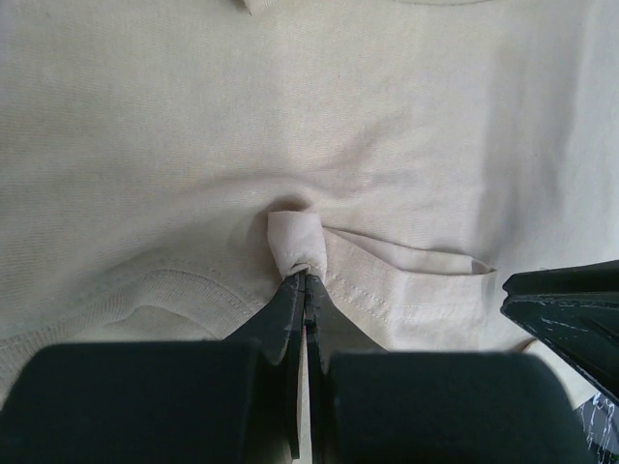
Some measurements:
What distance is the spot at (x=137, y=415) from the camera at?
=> 3.1 cm
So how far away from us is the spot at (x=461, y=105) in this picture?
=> 18.7 cm
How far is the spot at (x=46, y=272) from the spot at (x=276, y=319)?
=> 6.7 cm
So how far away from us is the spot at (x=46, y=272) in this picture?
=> 10.5 cm
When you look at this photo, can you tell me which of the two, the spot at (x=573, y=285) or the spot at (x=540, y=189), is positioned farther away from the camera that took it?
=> the spot at (x=540, y=189)
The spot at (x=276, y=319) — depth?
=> 9.6 cm
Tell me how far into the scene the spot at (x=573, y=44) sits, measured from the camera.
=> 22.7 cm
